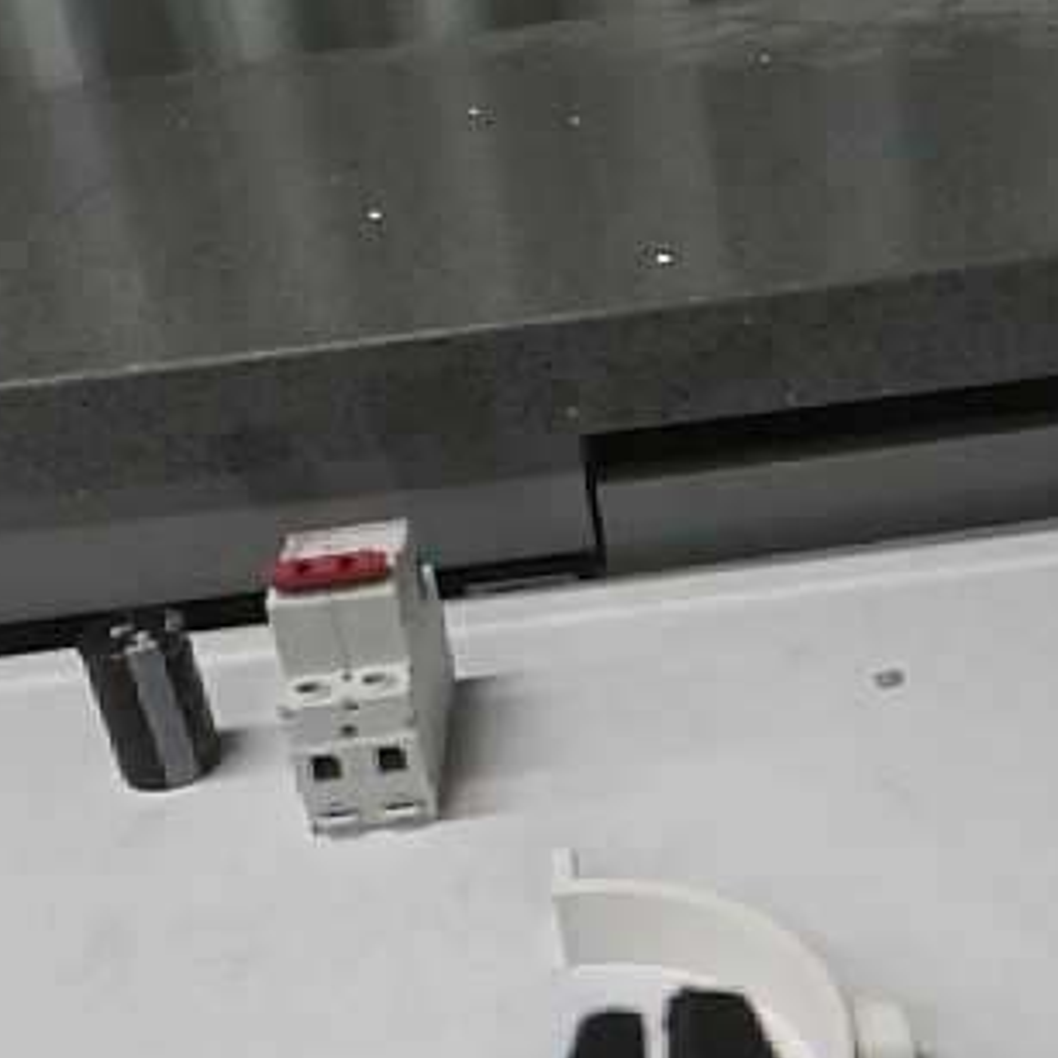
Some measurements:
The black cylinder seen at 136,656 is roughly 0.028m across.
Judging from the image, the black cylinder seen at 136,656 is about 0.051m long.
